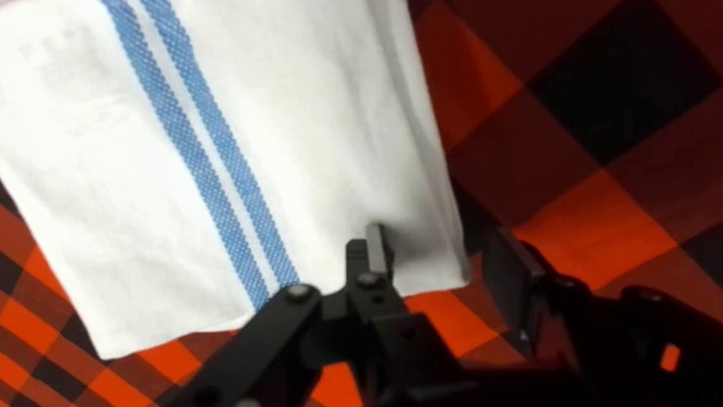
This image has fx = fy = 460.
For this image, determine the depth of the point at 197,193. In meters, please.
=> About 0.188 m.
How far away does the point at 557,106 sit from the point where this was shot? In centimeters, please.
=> About 15.9 cm.
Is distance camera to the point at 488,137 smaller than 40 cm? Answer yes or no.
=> Yes.
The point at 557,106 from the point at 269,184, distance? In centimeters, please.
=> About 10.6 cm.
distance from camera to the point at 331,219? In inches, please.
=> About 6.9 in.
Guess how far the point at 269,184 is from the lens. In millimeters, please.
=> About 178 mm.
